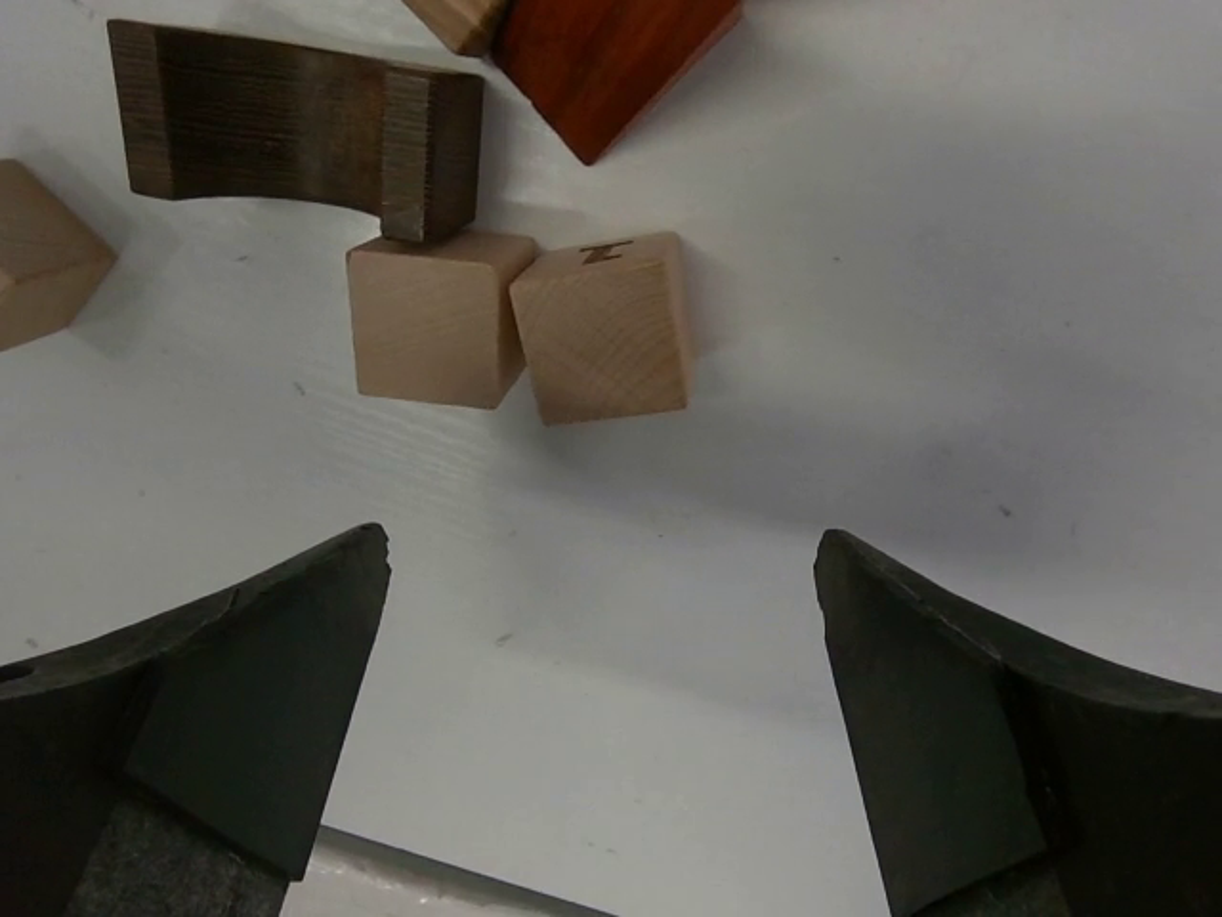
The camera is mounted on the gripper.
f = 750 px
Input: Determine the physical width of the dark brown block at (231, 115).
Output: Best guess: 2.9 cm.
